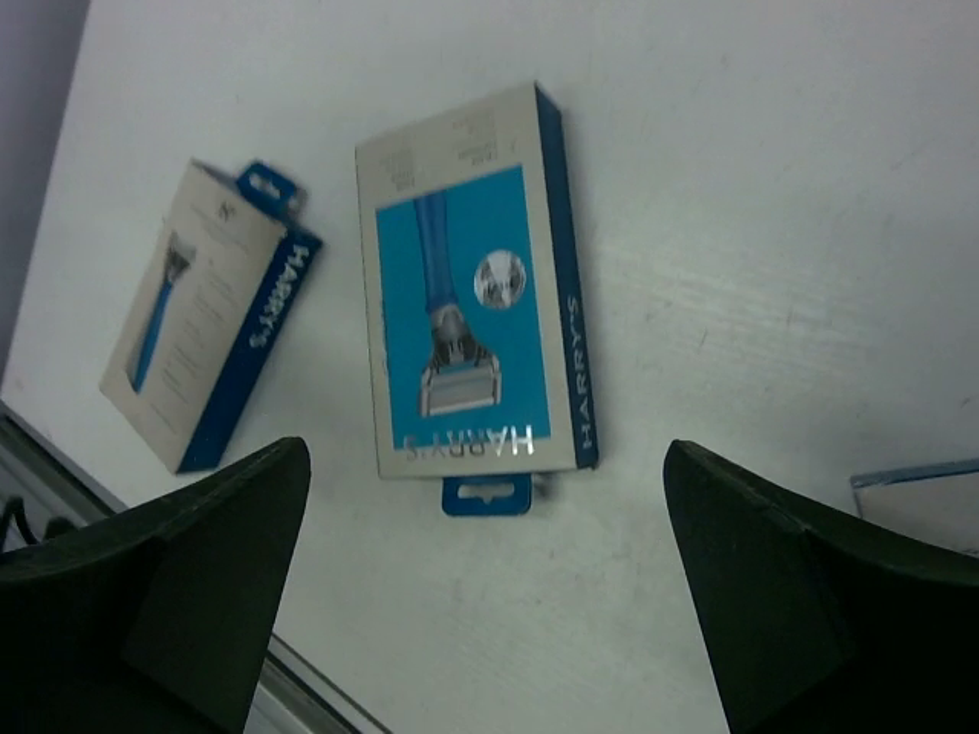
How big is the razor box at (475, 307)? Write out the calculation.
True size ≈ 18.7 cm
Edge pixels: (458, 109), (490, 474)
Size in pixels = √((490 − 458)² + (474 − 109)²) = 366 px
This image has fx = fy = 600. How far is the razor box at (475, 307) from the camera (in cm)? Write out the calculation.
Distance from the camera = focal length × true size / size in pixels = 600 × 18.7 / 366 = 30.7 cm
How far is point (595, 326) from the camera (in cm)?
30.7
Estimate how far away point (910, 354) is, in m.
0.243
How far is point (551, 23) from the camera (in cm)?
32.5
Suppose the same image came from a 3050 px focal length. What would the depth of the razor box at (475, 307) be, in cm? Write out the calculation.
Distance from the camera = focal length × true size / size in pixels = 3050 × 18.7 / 366 = 155.8 cm
